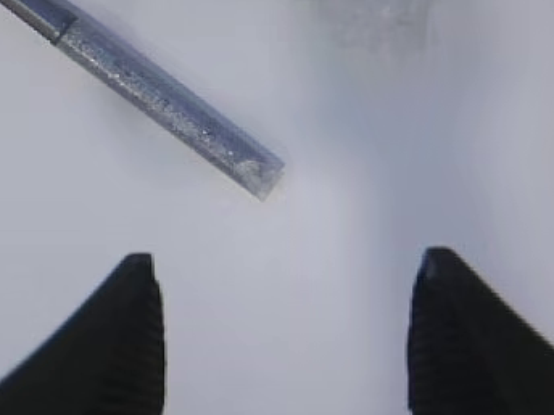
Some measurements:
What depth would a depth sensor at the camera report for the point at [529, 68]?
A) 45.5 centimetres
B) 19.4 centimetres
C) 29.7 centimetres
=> C
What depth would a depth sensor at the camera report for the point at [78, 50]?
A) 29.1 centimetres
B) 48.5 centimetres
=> A
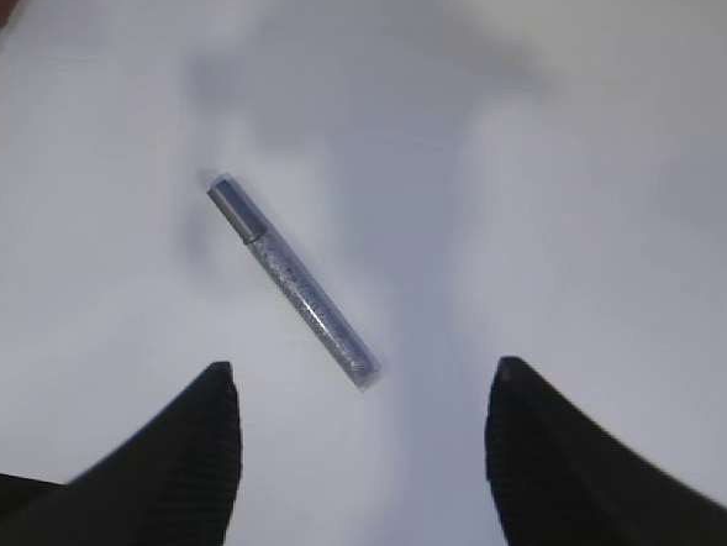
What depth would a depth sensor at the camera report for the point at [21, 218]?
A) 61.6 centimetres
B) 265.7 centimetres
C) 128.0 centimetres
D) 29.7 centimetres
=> D
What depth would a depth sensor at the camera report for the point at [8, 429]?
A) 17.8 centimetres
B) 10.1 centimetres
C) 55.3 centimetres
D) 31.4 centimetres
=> D
